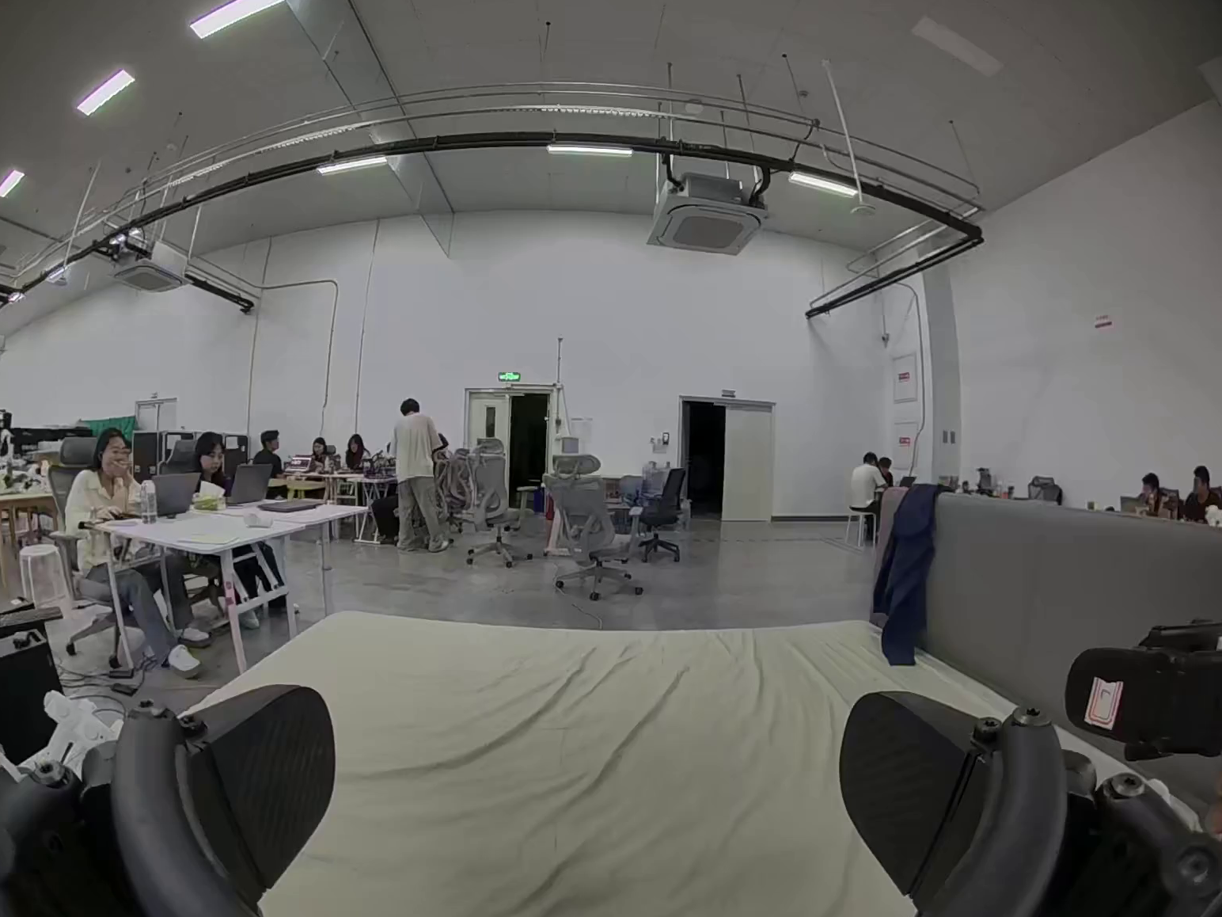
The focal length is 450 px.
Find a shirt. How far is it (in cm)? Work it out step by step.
Position in the image: (419, 439)
Edge pixels: (415, 413), (419, 477)
Apparent size = sqrt((419 - 415)**2 + (477 - 413)**2) = 64 px
Real size ~ 69.2 cm
Depth = focal length * real size / apparent size = 450 * 69.2 / 64 = 486.6 cm
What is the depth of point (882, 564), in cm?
133.3
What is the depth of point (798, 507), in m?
7.564
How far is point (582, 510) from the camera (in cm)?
323.3
